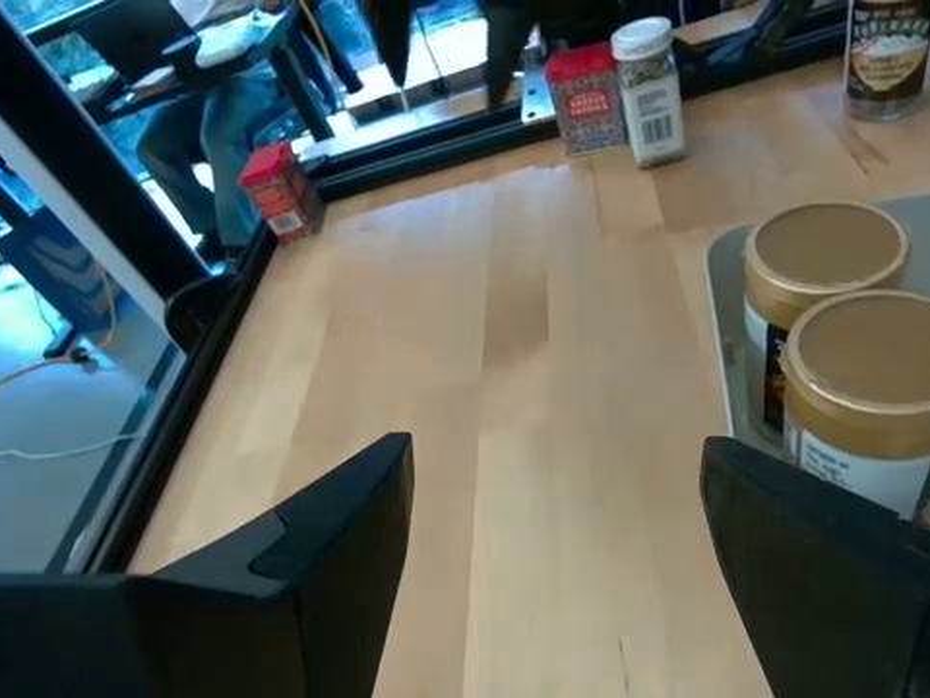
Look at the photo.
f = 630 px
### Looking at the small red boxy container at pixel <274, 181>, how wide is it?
57 millimetres.

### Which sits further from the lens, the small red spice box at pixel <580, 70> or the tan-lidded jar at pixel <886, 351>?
The small red spice box.

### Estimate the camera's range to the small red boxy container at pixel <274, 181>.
606 millimetres.

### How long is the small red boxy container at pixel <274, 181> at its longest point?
97 millimetres.

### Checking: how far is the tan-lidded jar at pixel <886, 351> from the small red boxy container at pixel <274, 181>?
550 millimetres.

